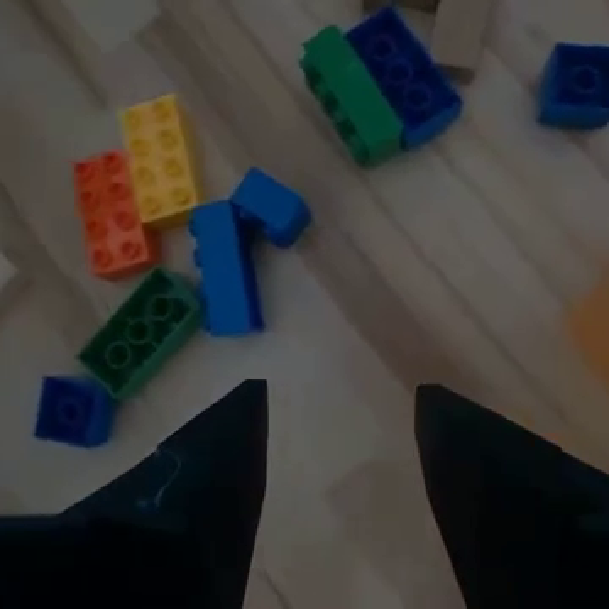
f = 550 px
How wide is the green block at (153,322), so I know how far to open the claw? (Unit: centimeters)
It's about 3.5 centimeters across.
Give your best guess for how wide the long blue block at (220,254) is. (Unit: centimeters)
2.5 centimeters wide.
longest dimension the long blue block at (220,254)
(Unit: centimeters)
Roughly 6.4 centimeters at its longest.
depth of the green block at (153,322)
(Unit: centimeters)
Depth: 27.7 centimeters.
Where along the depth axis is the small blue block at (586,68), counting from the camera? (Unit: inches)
Close to 10.1 inches.
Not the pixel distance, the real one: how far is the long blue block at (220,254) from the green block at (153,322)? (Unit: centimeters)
It comes to 5.1 centimeters.
